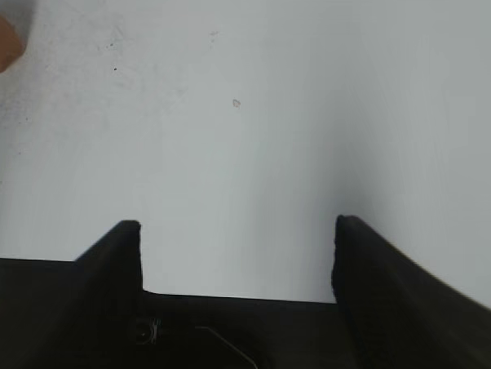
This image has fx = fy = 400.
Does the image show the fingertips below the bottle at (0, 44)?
yes
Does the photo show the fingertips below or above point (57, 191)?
below
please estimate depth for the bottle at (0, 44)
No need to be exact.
about 40 cm
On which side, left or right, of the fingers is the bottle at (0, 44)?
left
